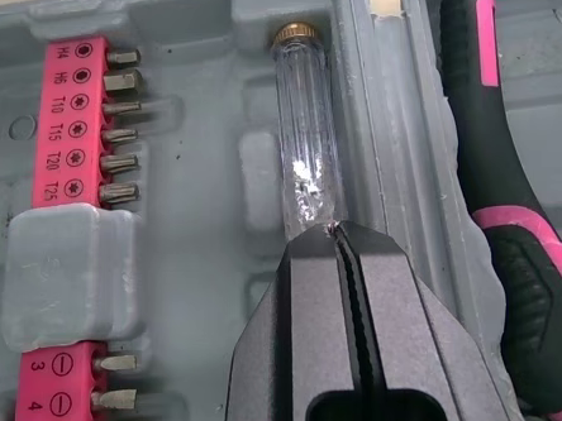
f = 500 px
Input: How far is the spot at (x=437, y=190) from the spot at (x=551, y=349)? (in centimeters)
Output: 3.8 cm
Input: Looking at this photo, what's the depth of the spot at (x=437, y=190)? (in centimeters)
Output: 10.8 cm
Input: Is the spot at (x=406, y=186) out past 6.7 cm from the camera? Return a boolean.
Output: true
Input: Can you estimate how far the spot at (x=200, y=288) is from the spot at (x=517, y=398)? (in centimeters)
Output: 6.9 cm
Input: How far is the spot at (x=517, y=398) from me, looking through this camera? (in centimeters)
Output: 9.7 cm
